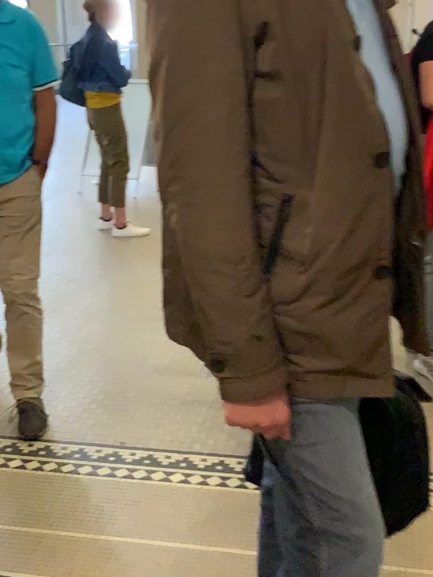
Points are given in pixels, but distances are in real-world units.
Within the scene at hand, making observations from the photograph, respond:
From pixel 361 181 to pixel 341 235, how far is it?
84 millimetres

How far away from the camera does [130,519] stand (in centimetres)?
248

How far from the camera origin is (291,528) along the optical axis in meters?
1.38

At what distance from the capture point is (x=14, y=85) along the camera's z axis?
2.84 m

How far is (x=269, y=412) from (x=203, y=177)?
373 millimetres

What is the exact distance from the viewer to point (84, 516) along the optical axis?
251 centimetres

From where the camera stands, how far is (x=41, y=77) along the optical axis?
2874mm

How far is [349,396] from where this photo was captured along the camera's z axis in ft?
4.35

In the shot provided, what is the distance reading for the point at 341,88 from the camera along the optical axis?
1176 mm

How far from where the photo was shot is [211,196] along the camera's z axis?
1.15 meters

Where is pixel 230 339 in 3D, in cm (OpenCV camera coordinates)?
(2, 7, 119)

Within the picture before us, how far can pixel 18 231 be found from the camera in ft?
9.65

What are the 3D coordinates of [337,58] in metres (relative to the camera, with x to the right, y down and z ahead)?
(0.18, -0.34, 1.17)

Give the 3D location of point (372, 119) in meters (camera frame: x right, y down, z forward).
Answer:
(0.23, -0.25, 1.19)

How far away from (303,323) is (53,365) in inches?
98.5

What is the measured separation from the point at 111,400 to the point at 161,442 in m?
0.42
